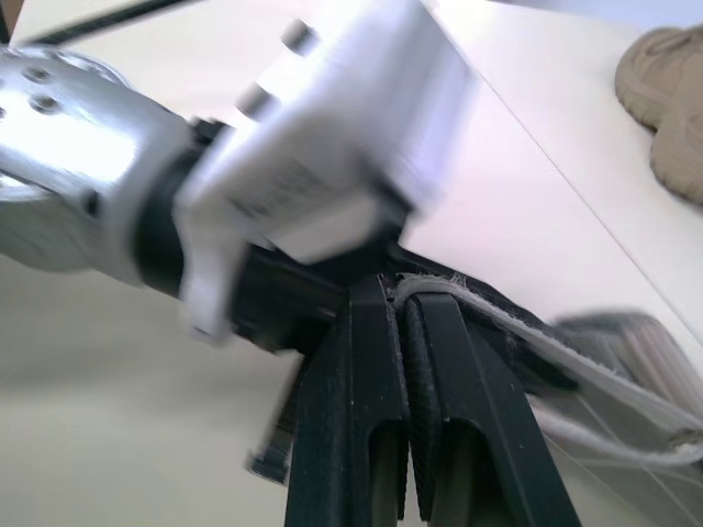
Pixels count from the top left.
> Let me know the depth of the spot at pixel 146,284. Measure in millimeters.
129 millimeters
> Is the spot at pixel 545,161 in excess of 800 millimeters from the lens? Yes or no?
No
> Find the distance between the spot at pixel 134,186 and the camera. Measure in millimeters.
110 millimeters
